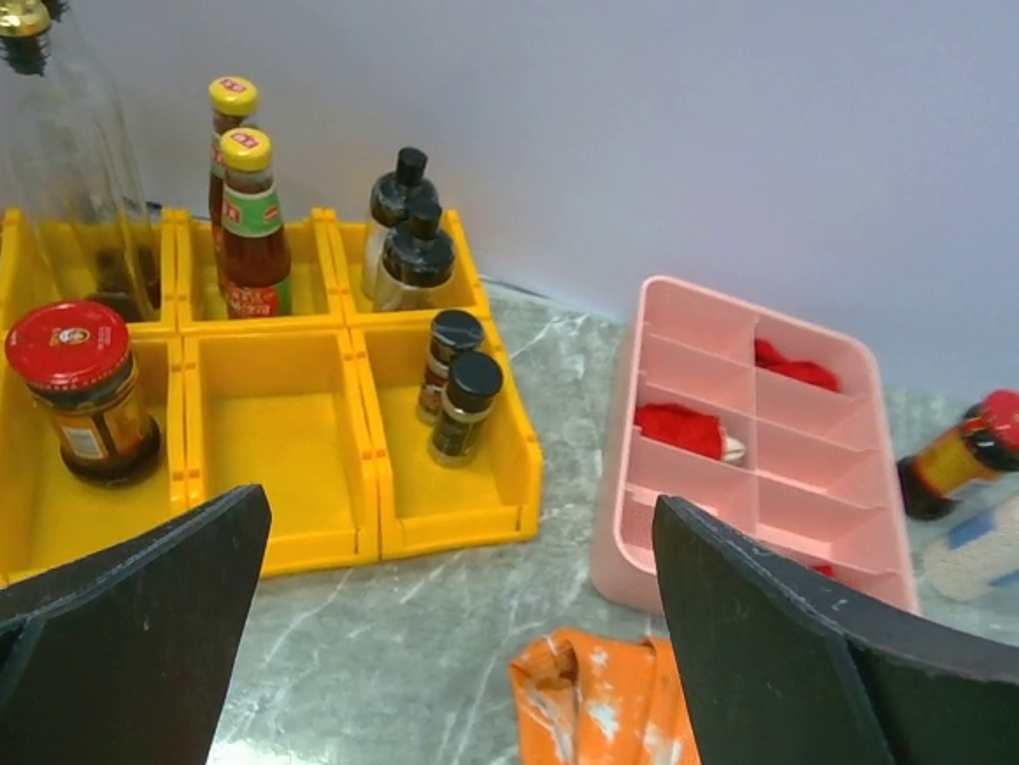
Let's figure out how wide the small dark condiment bottle at (476, 381) is.
=> 3.5 cm
If you measured from the camera, would the black cap at (409, 162) or the jar at (71, 350) be closer?
=> The jar
How far away does the small dark condiment bottle at (476, 381) sit from the point where this was shot?
=> 49.4 cm
